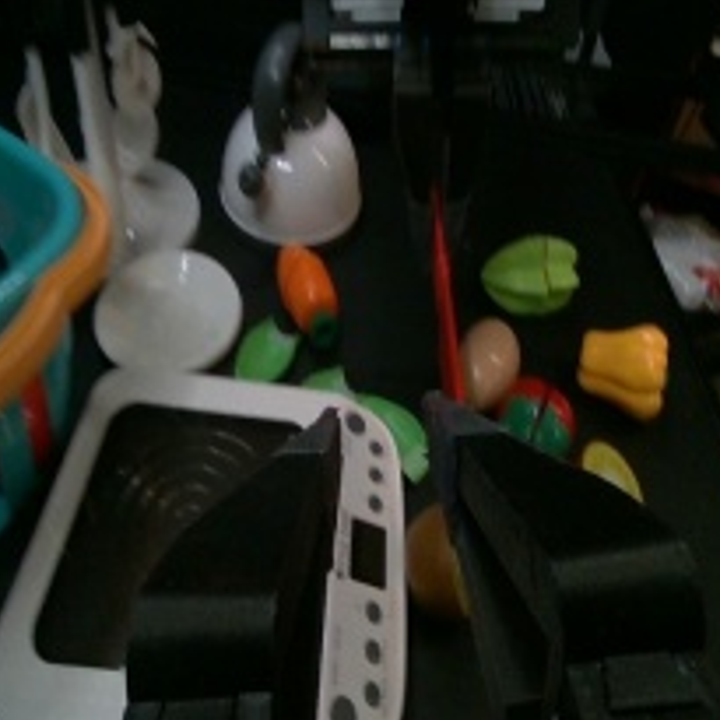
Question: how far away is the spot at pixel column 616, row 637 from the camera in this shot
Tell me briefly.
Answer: Estimated at 2.8 inches.

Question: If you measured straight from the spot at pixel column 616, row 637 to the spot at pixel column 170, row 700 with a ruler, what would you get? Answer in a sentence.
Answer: It's about 2.3 inches.

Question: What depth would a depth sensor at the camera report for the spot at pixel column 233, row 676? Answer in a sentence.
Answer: The spot at pixel column 233, row 676 sits about 2.8 inches away.

